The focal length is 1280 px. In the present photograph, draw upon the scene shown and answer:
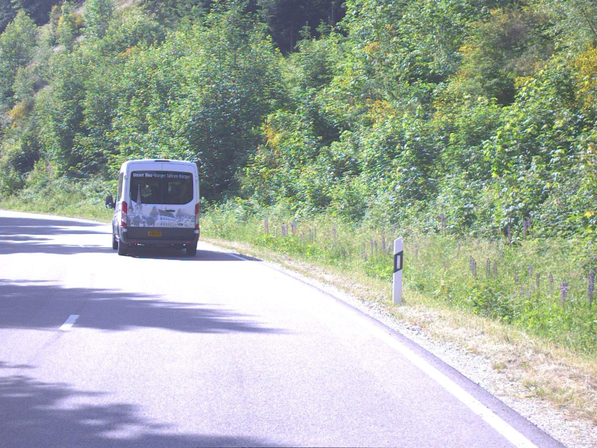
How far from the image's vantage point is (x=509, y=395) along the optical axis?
10.3 metres

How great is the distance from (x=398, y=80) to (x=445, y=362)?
104 ft

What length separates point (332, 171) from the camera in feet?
154

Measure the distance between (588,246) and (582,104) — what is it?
33.0 ft

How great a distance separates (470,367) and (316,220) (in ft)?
103

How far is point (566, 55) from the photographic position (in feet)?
121

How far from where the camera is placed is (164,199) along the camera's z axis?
31.3 m

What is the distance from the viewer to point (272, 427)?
29.0 ft

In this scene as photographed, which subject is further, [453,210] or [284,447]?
[453,210]

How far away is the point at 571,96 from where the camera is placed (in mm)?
31498

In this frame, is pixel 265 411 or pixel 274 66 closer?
pixel 265 411

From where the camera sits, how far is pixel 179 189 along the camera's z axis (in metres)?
31.2

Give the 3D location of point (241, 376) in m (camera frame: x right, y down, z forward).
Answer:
(-0.50, 1.32, 11.19)

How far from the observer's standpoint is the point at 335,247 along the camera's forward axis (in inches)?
1356

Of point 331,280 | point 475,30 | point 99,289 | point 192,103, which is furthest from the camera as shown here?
point 192,103

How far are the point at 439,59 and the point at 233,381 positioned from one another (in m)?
34.2

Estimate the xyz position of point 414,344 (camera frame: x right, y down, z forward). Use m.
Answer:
(1.25, 1.29, 13.80)

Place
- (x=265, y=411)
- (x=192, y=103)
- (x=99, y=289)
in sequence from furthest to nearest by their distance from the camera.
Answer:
(x=192, y=103) → (x=99, y=289) → (x=265, y=411)

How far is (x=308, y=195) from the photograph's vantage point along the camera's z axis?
1894 inches

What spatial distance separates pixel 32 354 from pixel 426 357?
3928 millimetres

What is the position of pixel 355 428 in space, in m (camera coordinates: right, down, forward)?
(0.39, 1.39, 8.73)

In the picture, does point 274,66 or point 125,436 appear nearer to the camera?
point 125,436

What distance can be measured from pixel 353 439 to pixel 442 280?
47.9 feet
